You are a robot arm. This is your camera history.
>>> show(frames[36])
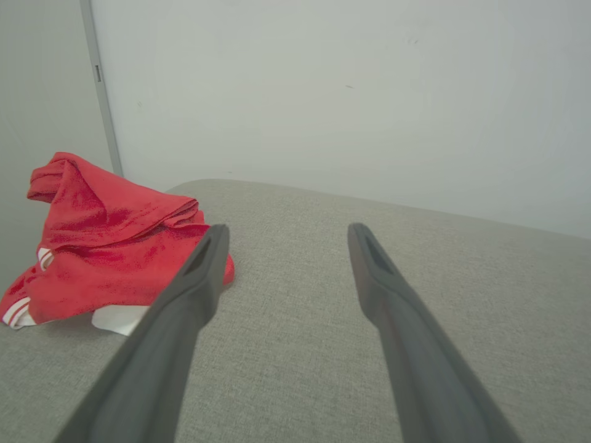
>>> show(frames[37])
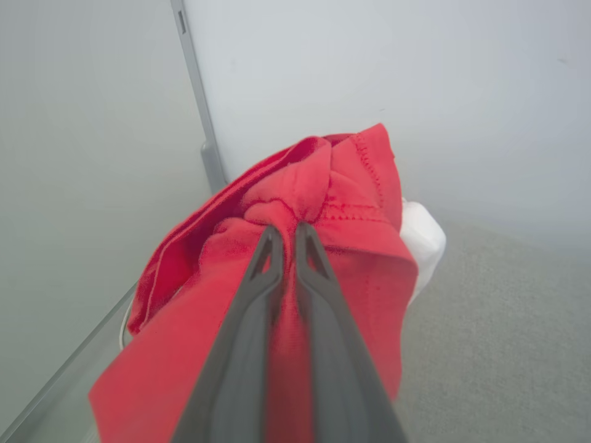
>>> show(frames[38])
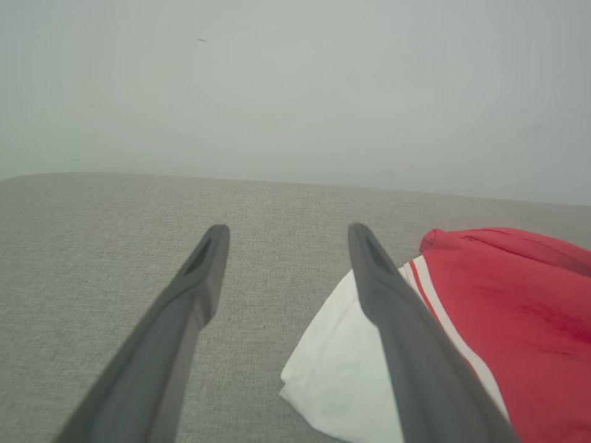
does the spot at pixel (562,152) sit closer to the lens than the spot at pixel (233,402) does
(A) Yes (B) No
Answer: (B) No
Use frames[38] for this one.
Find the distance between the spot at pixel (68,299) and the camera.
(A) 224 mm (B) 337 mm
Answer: (A) 224 mm
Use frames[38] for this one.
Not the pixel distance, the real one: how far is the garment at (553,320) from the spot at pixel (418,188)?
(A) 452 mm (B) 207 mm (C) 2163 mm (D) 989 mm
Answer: (A) 452 mm
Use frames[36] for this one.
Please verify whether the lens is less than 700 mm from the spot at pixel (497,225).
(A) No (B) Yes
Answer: (B) Yes
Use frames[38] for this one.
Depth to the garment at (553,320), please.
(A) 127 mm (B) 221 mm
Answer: (B) 221 mm
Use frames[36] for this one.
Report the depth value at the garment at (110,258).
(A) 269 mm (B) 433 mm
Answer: (A) 269 mm
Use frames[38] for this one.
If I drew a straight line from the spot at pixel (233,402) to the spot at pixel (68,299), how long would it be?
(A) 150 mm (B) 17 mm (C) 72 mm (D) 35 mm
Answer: (A) 150 mm
